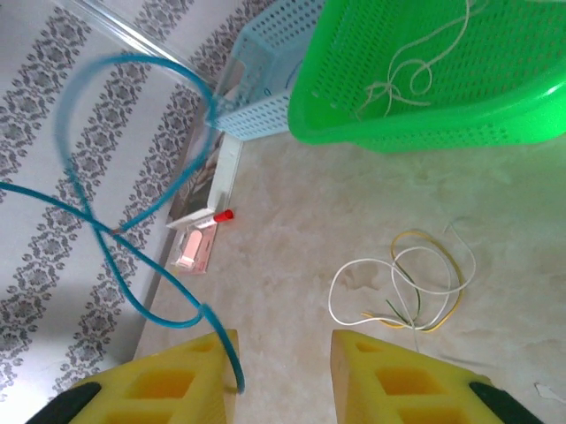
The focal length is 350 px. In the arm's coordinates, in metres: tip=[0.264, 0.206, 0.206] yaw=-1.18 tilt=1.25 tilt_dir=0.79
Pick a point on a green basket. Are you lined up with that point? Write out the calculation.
Green basket: at (490, 79)
Going straight down, the gripper lands at: (539, 405)
Error right in the image ≈ 0.059 m (measured parallel to the ground, though from here the point appears left of the landing spot)
Error up in the image ≈ 0.243 m
Image right, in the arm's axes = (cos(yaw), sin(yaw)) = (cos(-1.18), sin(-1.18)) = (0.381, -0.925)
Image up, in the arm's axes = (-sin(yaw), cos(yaw)) = (0.925, 0.381)
Move = error right × image right + error up × image up = 0.059 × (0.381, -0.925) + 0.243 × (0.925, 0.381) = (0.247, 0.038) m
Target = tip + move = (0.264, 0.206) + (0.247, 0.038) = (0.511, 0.244) m
Distance to move = √(0.247² + 0.038²) = 0.250 m
Lined up (within 0.02 m)? 0.250 ≥ 0.02, so no
